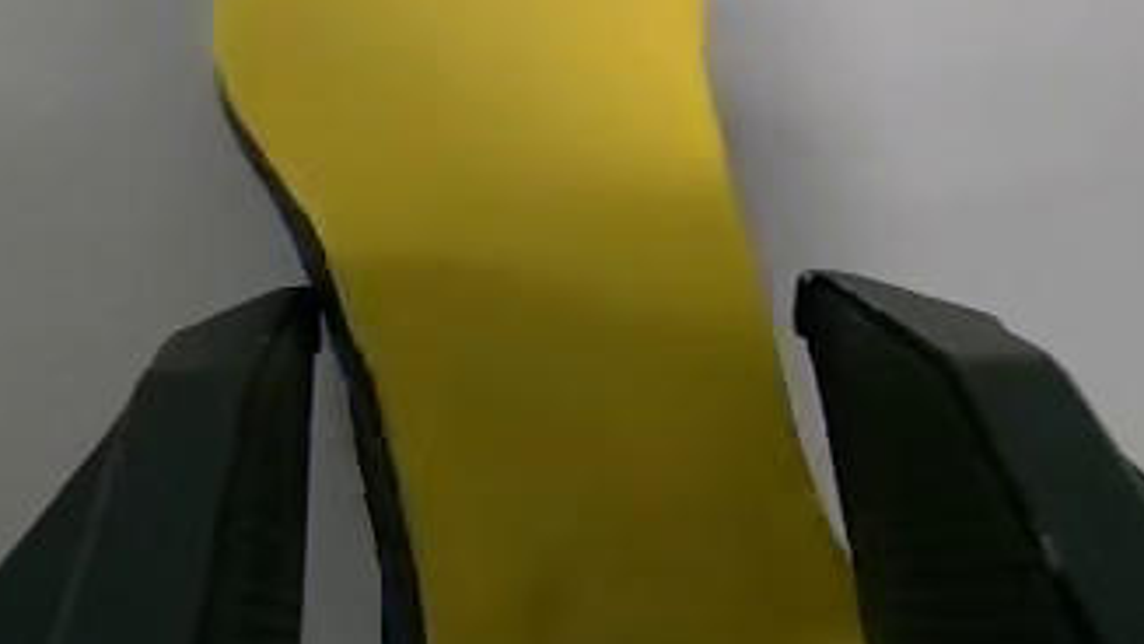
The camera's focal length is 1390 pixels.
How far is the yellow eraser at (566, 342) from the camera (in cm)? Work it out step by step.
True size: about 3.0 cm
Opposite edges: (355, 398), (761, 291)
Size in the image = sqrt((761 - 355)^2 + (398 - 291)^2) = 420 px
Depth = focal length * true size / size in the image = 1390 * 3.0 / 420 = 9.9 cm
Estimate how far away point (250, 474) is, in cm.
7.6
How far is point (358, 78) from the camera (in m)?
0.098
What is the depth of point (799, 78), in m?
0.129
